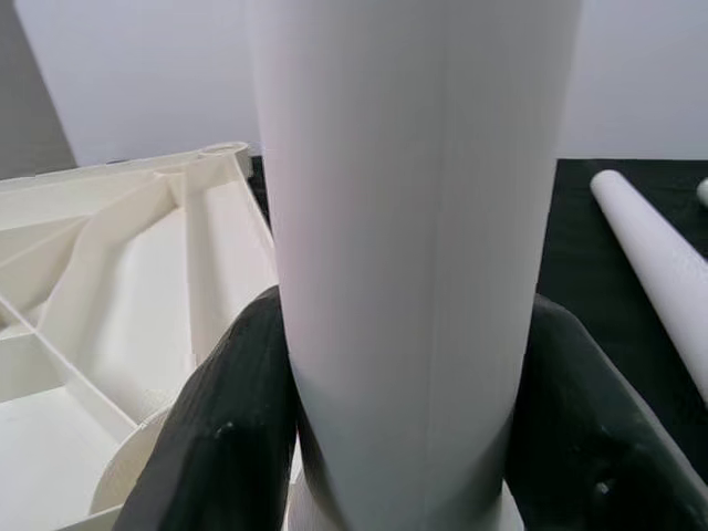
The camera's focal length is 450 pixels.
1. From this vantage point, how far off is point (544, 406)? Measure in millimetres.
61 mm.
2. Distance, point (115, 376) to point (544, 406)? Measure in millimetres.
210 mm.
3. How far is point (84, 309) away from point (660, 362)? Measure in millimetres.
314 mm.
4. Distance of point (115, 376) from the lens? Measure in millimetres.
212 mm.
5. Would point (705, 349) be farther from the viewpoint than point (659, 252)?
No.
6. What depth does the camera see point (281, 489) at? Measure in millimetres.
63 mm.
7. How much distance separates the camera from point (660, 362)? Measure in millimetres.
201 mm.
